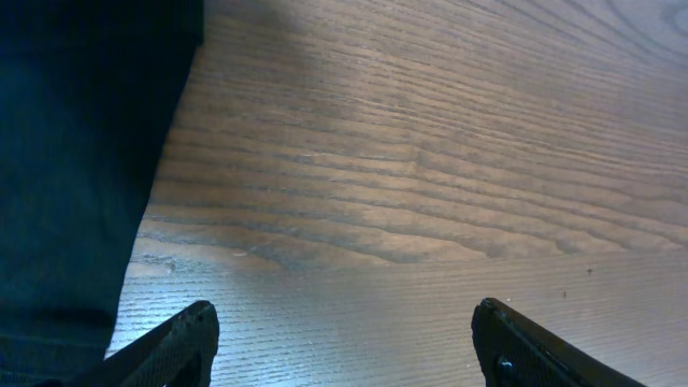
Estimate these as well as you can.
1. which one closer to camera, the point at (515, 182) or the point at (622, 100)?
the point at (515, 182)
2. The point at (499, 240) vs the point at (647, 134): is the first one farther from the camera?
nope
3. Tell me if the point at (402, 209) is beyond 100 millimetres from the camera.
yep
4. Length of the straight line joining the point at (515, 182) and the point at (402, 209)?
109 millimetres
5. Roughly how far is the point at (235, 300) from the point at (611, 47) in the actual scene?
396 millimetres
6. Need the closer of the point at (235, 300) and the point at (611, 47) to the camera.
the point at (235, 300)
